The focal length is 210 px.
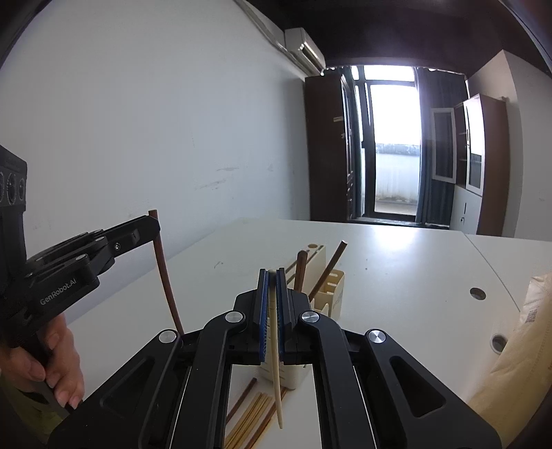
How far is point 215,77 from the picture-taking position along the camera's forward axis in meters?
0.873

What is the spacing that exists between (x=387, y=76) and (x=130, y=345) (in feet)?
11.778

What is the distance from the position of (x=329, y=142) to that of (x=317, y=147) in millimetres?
139

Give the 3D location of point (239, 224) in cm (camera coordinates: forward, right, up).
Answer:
(101.9, -17.2, 1.3)

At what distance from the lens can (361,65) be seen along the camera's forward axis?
6.958 ft

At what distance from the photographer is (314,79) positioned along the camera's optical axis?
5.913ft

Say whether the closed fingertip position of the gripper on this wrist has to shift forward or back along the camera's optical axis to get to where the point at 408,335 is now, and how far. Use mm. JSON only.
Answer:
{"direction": "forward", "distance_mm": 189}

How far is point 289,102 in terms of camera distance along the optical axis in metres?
1.663

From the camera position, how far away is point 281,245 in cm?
76.4

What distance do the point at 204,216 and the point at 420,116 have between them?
9.285ft

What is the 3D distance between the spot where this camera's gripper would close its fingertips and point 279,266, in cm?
50.6

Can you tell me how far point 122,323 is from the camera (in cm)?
39.3

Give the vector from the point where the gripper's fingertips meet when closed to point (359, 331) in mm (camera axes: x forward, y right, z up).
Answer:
(229, 164, -168)

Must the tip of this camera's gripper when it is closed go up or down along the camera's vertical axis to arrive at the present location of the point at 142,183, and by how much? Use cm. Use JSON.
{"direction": "up", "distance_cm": 19.7}

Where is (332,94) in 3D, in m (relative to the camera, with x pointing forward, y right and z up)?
(1.783, 0.572, 1.340)

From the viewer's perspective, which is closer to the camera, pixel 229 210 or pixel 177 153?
pixel 177 153

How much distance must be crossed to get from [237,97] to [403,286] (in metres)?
1.215

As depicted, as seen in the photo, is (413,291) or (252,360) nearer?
(252,360)

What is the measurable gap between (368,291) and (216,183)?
33.25 inches

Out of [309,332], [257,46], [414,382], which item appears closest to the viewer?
[414,382]

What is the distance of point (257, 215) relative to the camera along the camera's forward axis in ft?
4.573

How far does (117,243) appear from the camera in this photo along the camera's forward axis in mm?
111

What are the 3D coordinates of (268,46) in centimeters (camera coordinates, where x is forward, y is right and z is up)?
(125.0, -5.6, 145.0)

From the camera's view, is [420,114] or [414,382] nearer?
[414,382]

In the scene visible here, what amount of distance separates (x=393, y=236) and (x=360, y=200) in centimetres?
234.7

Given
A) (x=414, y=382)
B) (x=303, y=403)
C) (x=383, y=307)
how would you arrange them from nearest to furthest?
(x=414, y=382) < (x=303, y=403) < (x=383, y=307)

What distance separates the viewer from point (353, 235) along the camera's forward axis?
0.775 metres
